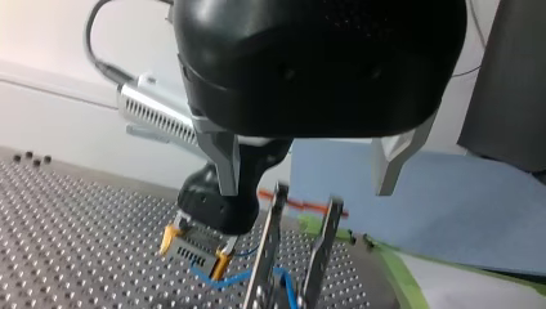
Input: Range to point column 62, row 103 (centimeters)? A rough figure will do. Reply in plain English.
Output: The camera is separated from point column 62, row 103 by 106 cm.
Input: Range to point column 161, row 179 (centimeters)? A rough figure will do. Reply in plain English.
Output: The camera is separated from point column 161, row 179 by 111 cm.
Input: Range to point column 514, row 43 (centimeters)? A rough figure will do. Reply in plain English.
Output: The camera is separated from point column 514, row 43 by 110 cm.
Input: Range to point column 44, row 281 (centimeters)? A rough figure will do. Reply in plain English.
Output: The camera is separated from point column 44, row 281 by 34 cm.
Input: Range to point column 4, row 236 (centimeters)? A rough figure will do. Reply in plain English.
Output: The camera is separated from point column 4, row 236 by 38 cm.
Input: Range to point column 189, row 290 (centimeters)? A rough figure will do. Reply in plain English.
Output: The camera is separated from point column 189, row 290 by 38 cm.
